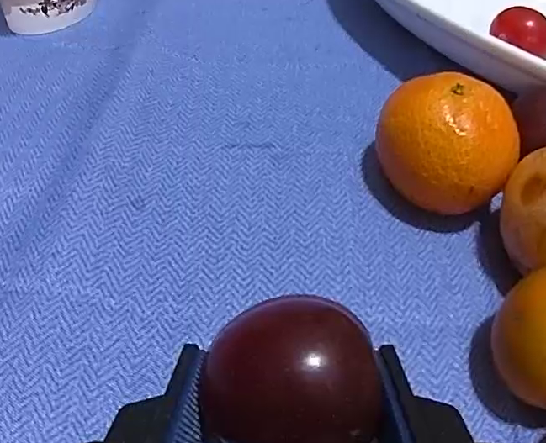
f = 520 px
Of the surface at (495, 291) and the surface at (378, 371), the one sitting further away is the surface at (495, 291).
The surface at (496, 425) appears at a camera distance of 11.8 cm.
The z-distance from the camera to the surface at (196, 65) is 21.5 cm.
